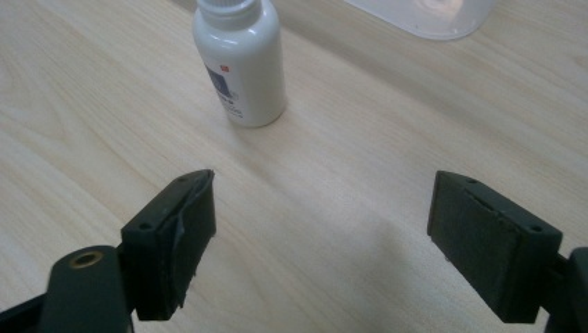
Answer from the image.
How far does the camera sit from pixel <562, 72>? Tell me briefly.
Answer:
Somewhere near 152 mm.
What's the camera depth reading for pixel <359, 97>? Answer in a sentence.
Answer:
It's roughly 150 mm from the lens.
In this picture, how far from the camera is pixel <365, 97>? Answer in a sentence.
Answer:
That's 150 mm.
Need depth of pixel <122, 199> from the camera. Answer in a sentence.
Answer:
I'd estimate 135 mm.
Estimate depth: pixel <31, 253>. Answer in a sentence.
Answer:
The camera is 128 mm from pixel <31, 253>.
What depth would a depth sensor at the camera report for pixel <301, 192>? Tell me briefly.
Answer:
About 133 mm.
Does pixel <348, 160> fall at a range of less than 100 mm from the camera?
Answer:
no
